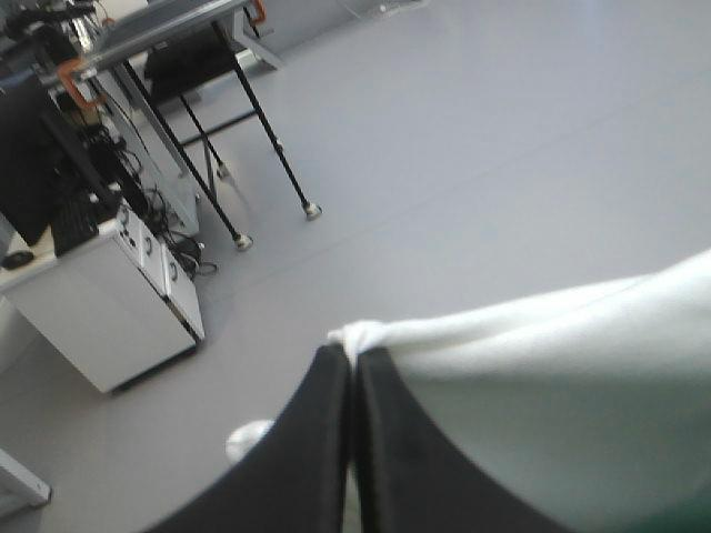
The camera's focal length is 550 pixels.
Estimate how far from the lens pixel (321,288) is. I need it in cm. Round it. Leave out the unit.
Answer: 213
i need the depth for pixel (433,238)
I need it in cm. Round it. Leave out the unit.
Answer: 212
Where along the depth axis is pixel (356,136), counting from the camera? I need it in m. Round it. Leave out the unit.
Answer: 3.13
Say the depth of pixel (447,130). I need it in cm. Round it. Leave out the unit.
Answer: 279
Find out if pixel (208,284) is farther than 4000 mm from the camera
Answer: no
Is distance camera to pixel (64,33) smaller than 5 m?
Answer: yes
